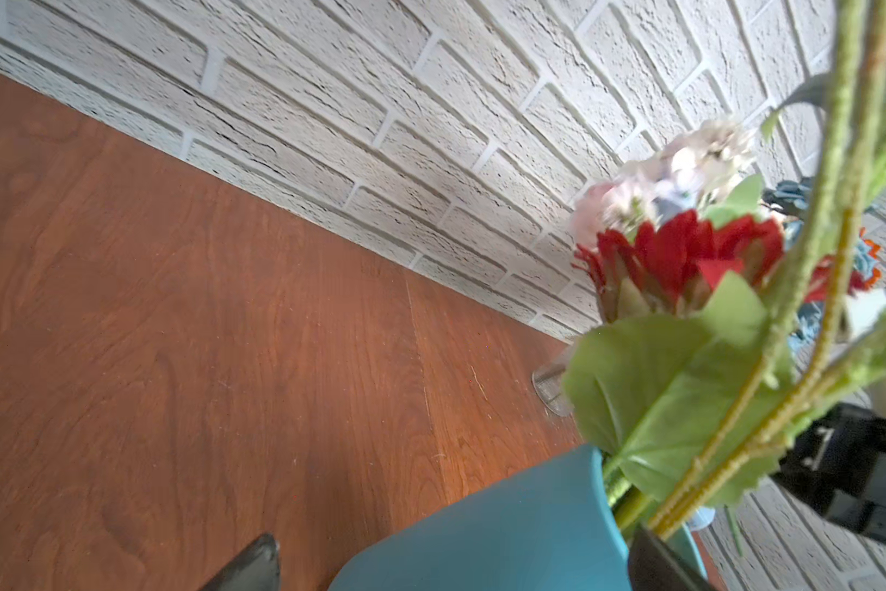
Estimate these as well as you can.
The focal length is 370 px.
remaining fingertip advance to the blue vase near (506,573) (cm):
2.8
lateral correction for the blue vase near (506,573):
right
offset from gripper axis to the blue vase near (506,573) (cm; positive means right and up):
2.0, -5.7
